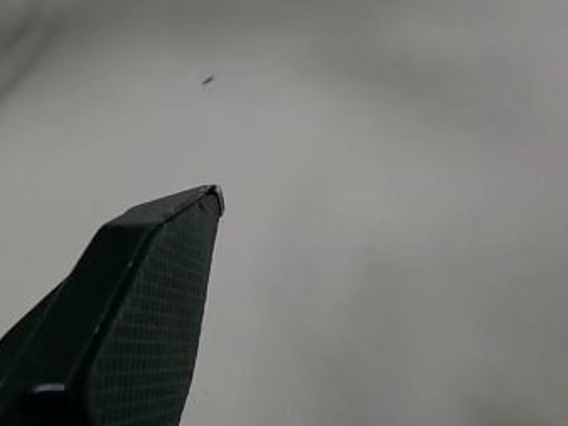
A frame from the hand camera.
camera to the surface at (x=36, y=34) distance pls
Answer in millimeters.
Approx. 265 millimeters
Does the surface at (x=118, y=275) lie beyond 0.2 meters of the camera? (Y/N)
N
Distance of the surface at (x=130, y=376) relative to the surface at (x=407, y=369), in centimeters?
Approx. 8.9 centimeters
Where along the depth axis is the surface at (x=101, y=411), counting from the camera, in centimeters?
Approx. 6.7 centimeters
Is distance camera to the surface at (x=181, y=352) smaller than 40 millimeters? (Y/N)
N
